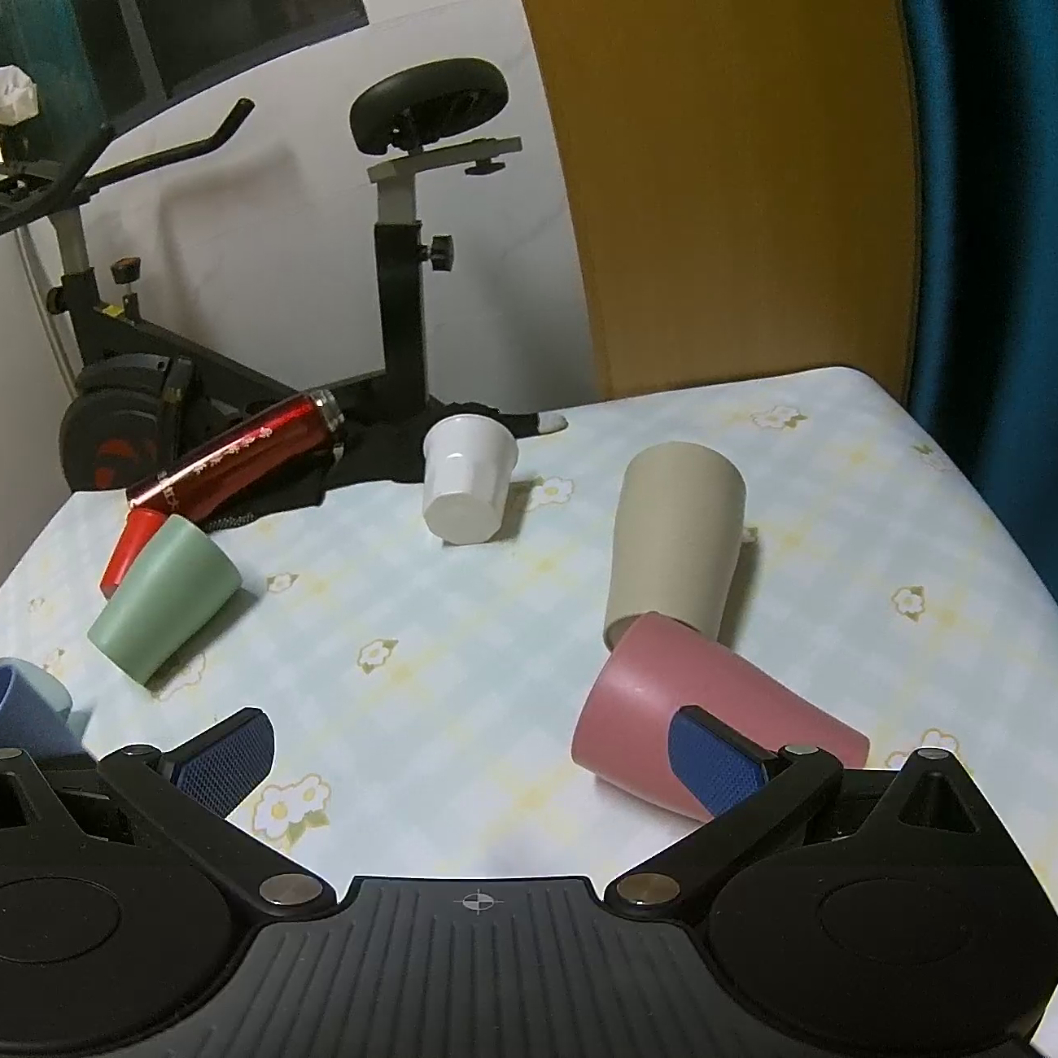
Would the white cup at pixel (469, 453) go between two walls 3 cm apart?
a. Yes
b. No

b.

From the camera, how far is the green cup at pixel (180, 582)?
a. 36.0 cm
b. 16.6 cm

a.

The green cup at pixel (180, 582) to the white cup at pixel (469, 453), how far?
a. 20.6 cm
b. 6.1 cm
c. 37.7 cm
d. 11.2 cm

a.

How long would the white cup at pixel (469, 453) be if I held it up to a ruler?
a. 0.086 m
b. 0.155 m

a.

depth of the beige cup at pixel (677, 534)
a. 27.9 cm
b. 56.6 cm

a.

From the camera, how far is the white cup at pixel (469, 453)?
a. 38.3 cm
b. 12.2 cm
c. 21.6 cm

a.

